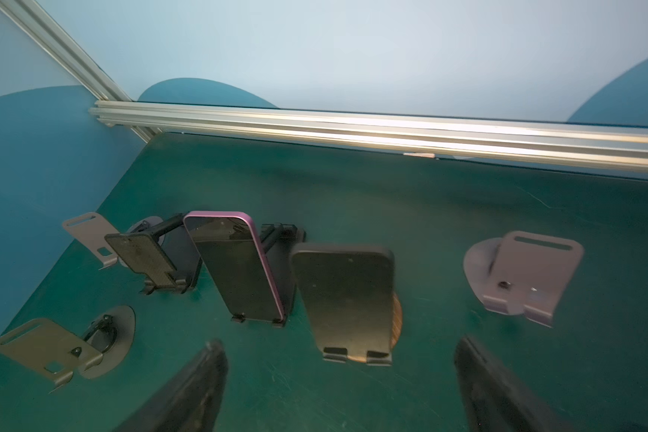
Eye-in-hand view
Q1. Spin the picture a full turn in its own plane. Which side of the dark phone located at (343, 296) is the pink-edged phone located at (234, 264) on then, right or left?
A1. Left

Q2. To find the pink-edged phone located at (234, 264) in the image after spotting the dark phone located at (343, 296), should I look left or right?
A2. Left

